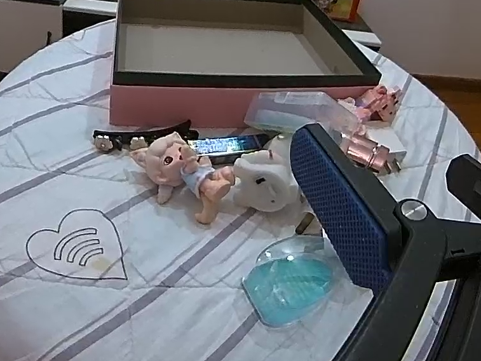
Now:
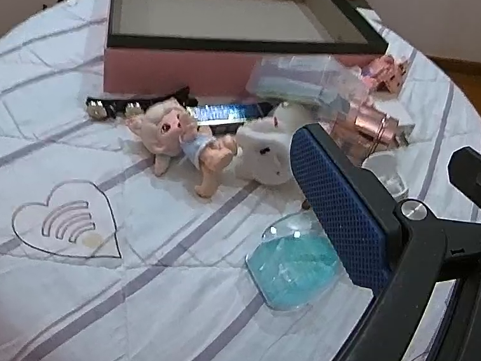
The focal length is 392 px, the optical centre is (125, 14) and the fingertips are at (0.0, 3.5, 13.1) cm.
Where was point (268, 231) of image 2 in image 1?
[263, 254]
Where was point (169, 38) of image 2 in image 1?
[172, 74]
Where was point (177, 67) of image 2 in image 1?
[179, 101]
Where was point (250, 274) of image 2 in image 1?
[246, 294]
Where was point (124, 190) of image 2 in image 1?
[130, 218]
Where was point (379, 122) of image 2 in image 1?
[370, 150]
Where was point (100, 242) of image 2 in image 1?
[107, 265]
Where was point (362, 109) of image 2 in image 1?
[354, 139]
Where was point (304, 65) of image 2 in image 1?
[299, 99]
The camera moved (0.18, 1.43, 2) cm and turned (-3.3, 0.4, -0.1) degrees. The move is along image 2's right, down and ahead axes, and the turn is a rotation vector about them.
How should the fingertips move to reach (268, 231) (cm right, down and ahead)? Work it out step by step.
Match in image 1: (263, 254)
Lens distortion: too large to triangulate
Estimated depth ≈ 21.7 cm
Right of the camera ≈ 9.5 cm
Down from the camera ≈ 14.3 cm
From the fingertips = (right, down, depth) - fingertips = (9.5, 14.3, 21.7) - (0.0, 3.5, 13.1) = (9.5, 10.8, 8.6) cm
If I closed now, would that point be between the fingertips? no
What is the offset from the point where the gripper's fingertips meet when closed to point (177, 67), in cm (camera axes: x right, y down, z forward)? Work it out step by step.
Match in image 1: (179, 101)
Lens distortion: too large to triangulate
Estimated depth ≈ 33.9 cm
Right of the camera = (x - centre x) × depth / focal length = (177 - 125) × 33.9 / 392 = 4.5 cm
Down from the camera = (y - centre y) × depth / focal length = (67 - 14) × 33.9 / 392 = 4.6 cm
From the fingertips = (right, down, depth) - fingertips = (4.5, 4.6, 33.9) - (0.0, 3.5, 13.1) = (4.5, 1.1, 20.8) cm
If I closed now, would that point be between the fingertips? no
